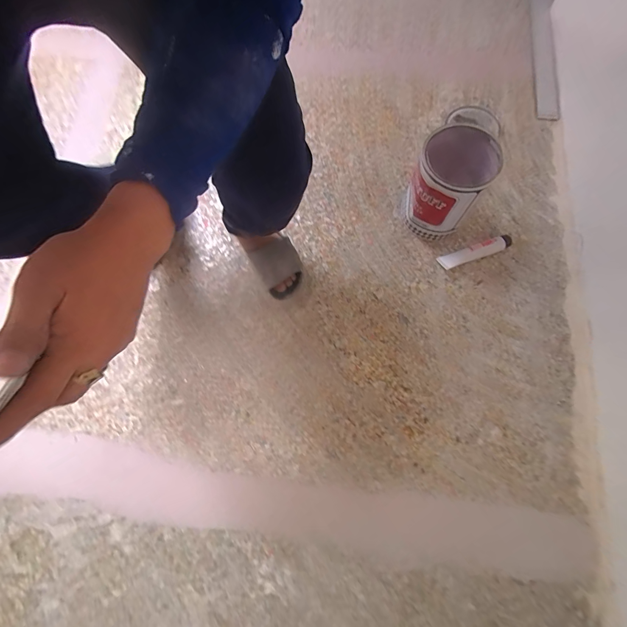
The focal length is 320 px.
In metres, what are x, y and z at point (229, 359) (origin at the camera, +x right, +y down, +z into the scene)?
(-0.195, 0.107, 0.740)

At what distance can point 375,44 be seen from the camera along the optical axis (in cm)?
99.1

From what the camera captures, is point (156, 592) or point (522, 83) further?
point (522, 83)

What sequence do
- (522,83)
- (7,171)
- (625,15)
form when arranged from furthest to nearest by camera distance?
(522,83) → (625,15) → (7,171)

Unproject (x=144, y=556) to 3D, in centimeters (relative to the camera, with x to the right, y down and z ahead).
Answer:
(-34.1, 49.0, 64.0)

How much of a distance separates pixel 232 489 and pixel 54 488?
1.267 feet

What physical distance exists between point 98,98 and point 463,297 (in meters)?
1.205

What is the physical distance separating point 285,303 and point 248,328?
0.107 metres

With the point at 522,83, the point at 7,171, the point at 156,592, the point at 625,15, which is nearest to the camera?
the point at 7,171

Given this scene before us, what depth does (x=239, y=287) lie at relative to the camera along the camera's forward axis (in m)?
0.789

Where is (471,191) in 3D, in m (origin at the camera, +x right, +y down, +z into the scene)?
(0.311, -0.240, 0.625)

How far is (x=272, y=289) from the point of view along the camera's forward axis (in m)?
0.750

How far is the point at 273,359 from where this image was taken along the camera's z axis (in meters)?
0.737

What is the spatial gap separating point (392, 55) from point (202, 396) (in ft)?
3.696

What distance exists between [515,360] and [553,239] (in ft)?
1.091

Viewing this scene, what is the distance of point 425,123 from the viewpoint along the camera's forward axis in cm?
90.7

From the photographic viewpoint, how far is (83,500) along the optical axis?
2.205 ft

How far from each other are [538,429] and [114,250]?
832 millimetres

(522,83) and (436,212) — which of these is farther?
(522,83)

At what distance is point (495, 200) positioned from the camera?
831mm

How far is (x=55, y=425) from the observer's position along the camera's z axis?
0.715 metres

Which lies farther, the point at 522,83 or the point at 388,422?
the point at 522,83

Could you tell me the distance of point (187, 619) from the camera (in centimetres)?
61.1
